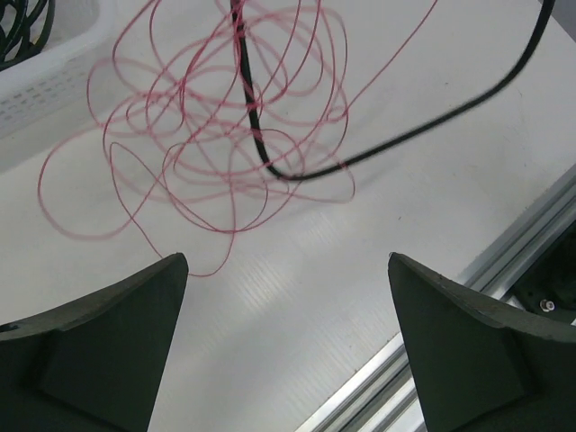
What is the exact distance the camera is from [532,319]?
3.19 inches

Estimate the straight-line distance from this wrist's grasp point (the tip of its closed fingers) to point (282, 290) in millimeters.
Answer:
208

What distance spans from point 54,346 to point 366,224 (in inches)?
13.37

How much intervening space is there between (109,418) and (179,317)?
0.828ft

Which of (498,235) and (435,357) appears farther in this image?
(498,235)

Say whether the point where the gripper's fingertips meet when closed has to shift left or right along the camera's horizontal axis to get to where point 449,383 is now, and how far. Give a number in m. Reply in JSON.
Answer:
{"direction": "right", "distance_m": 0.044}

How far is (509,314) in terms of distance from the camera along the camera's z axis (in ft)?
0.274

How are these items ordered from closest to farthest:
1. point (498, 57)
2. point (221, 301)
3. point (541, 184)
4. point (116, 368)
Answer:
point (116, 368), point (221, 301), point (541, 184), point (498, 57)

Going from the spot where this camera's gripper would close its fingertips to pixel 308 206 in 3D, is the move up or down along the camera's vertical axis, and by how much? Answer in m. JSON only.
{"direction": "up", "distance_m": 0.033}

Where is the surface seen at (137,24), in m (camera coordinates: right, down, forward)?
(-0.169, -0.217, 0.386)

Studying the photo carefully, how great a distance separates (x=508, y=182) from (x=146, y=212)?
41.7 centimetres

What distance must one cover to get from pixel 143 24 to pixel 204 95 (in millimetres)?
108

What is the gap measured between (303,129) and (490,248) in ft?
0.836

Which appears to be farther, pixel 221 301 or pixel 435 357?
pixel 221 301

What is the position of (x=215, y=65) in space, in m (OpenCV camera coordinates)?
(-0.083, -0.174, 0.391)

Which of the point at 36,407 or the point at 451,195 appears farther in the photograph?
the point at 451,195

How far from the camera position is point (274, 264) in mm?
355

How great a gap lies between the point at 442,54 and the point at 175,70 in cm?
33.2

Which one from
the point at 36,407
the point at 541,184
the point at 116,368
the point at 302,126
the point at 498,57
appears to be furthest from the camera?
the point at 498,57

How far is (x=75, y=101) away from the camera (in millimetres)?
354

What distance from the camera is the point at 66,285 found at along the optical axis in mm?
319

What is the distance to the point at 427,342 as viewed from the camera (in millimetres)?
109

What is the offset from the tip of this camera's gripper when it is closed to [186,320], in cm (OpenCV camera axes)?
(-9.5, 7.6, 18.1)

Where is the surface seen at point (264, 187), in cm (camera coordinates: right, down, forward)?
(-2.7, -3.6, 37.0)

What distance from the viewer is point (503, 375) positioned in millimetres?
70

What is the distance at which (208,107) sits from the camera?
379mm

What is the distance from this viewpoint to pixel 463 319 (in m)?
0.085
